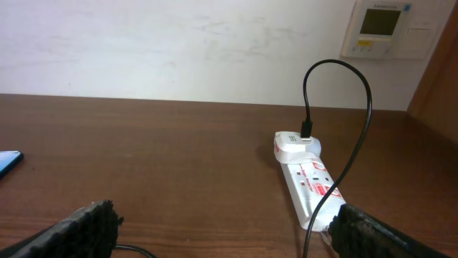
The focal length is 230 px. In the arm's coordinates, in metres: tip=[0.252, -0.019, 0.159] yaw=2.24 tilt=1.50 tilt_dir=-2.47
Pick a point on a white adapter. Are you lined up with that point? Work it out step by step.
White adapter: at (298, 151)
Where the gripper would land, going straight down: below the image
Error right in the image ~ 0.112 m
Error up in the image ~ 0.227 m
Image right, in the arm's axes = (cos(yaw), sin(yaw)) = (cos(2.24), sin(2.24)) = (-0.620, 0.784)
Image up, in the arm's axes = (-sin(yaw), cos(yaw)) = (-0.784, -0.620)
Move = error right * image right + error up * image up = 0.112 * (-0.620, 0.784) + 0.227 * (-0.784, -0.620) = (-0.247, -0.053) m
New position = tip + move = (0.252, -0.019) + (-0.247, -0.053) = (0.005, -0.072) m
Length of the move = sqrt((-0.247)**2 + (-0.053)**2) = 0.253 m
Lined up (within 0.02 m)? 0.253 >= 0.02, so no
